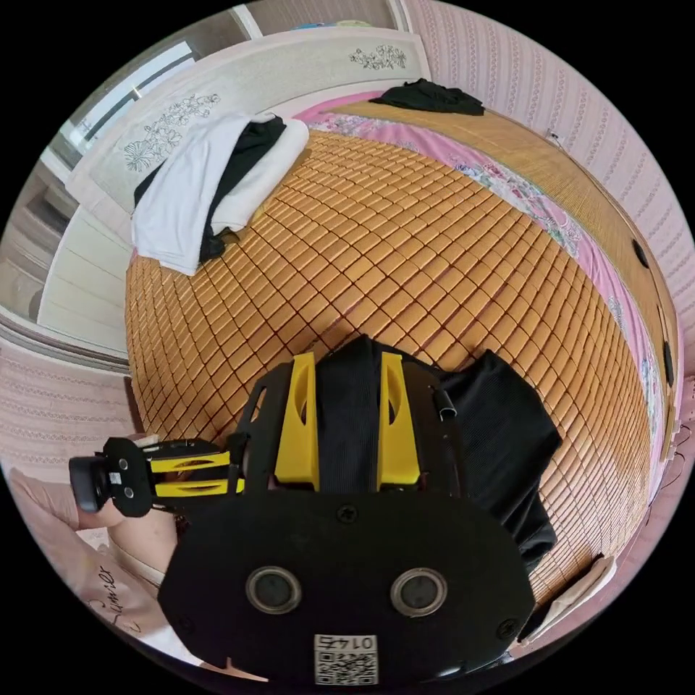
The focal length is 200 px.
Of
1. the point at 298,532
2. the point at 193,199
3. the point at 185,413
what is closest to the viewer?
the point at 298,532

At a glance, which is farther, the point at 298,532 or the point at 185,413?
the point at 185,413

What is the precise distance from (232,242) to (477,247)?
1.351 feet

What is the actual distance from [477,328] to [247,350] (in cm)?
30.0

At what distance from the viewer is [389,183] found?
0.293 meters

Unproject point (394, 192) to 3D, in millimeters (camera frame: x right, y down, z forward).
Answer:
(87, -284, 287)

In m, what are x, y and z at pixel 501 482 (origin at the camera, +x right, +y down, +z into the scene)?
(0.180, 0.148, 0.165)

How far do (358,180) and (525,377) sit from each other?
422mm

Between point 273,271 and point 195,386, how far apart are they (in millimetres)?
214

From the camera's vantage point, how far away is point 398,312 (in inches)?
9.39

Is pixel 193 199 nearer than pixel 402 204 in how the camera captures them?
Yes

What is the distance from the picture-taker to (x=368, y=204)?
0.285 metres

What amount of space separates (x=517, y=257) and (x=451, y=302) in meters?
0.158

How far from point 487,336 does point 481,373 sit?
0.053 meters

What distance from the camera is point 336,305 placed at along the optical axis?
253 millimetres

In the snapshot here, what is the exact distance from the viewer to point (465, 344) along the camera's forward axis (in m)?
0.217

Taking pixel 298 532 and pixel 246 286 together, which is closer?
pixel 298 532

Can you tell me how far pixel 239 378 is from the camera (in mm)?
254

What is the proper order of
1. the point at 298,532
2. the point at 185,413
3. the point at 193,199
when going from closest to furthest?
the point at 298,532 → the point at 193,199 → the point at 185,413

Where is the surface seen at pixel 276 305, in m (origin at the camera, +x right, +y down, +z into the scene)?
(-0.094, -0.065, 0.267)

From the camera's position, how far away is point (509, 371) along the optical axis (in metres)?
0.186

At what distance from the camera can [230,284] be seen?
294 millimetres

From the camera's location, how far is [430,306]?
0.233 meters
